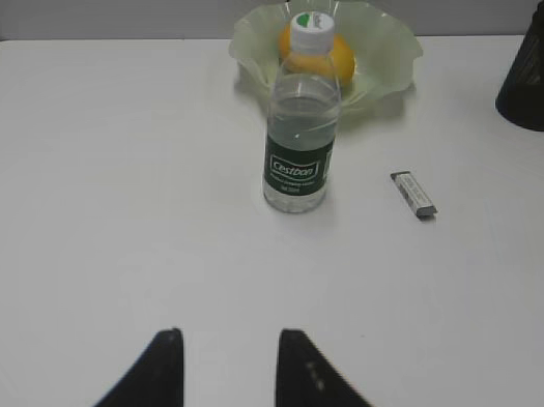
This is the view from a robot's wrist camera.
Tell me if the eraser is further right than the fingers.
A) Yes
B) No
A

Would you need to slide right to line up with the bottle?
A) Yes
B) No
A

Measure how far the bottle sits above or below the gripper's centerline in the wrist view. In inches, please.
Up: 0.4 inches

